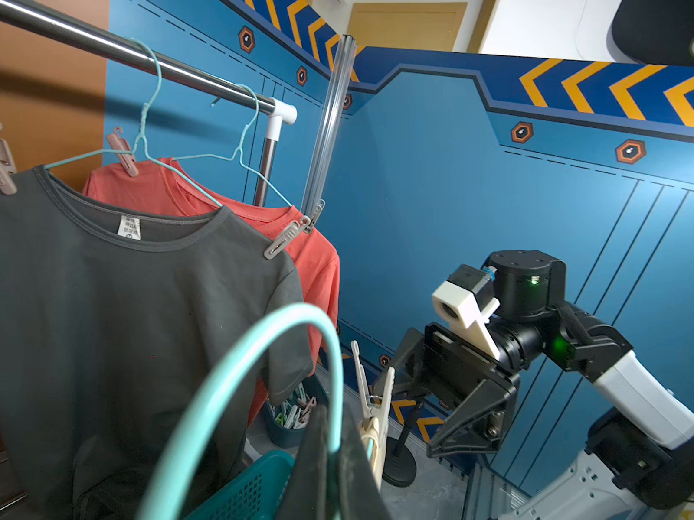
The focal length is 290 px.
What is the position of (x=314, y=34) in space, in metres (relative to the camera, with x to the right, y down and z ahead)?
(-0.088, -0.559, 0.758)

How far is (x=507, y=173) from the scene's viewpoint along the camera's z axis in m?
0.702

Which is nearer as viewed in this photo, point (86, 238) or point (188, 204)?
point (86, 238)

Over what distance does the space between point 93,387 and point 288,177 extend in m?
0.642

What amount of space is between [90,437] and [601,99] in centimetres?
110.5

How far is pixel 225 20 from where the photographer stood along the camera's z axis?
560mm

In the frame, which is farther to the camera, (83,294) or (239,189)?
(239,189)

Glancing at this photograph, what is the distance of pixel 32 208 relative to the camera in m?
0.311

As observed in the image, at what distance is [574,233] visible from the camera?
2.139 ft

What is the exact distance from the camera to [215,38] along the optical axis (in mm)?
557

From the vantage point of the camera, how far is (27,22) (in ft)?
0.719

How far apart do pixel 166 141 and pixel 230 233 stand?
335mm

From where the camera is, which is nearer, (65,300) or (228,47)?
(65,300)

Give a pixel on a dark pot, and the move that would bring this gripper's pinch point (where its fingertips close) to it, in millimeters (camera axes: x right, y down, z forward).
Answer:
(286, 437), offset (-135, 330, 571)

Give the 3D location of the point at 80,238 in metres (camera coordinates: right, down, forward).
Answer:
(-0.319, -0.024, 0.331)

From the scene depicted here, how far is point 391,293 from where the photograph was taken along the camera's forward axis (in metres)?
0.888

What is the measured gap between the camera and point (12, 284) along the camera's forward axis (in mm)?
328

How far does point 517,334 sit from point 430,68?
691 mm
